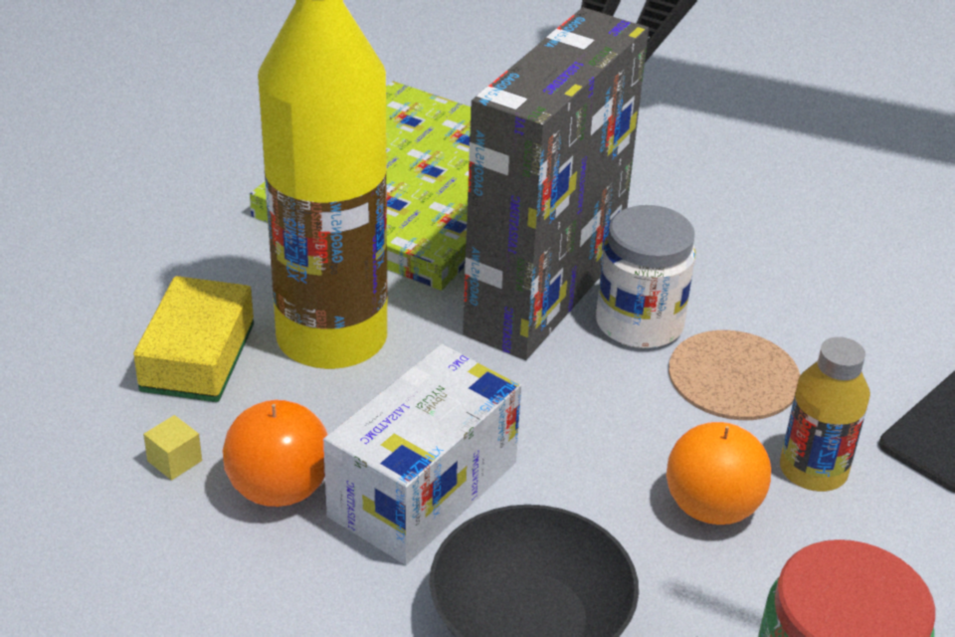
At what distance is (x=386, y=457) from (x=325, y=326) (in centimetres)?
18.2

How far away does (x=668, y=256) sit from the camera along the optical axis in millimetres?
1101

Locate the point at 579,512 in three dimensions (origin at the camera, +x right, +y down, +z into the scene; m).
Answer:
(0.071, 0.134, 1.021)

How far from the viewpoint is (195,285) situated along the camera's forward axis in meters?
1.140

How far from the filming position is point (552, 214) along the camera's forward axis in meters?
1.082

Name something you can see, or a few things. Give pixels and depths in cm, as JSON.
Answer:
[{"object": "sponge", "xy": [194, 338], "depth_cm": 109.0}, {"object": "coaster", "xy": [733, 374], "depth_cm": 113.2}]

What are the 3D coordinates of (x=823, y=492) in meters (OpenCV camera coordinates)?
(0.245, 0.123, 1.044)

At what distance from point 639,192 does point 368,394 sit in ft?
1.183

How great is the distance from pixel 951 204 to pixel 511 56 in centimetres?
46.5

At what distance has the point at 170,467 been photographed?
1.023 metres

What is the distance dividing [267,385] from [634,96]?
360 millimetres

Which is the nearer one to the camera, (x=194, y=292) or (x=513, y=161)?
(x=513, y=161)

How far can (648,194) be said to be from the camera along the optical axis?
1326 mm

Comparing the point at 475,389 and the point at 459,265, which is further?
the point at 459,265

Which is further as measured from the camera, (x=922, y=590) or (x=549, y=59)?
(x=549, y=59)

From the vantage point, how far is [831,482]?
1039 mm

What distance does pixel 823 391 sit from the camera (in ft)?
3.269

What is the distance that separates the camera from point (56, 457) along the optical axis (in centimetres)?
104.5
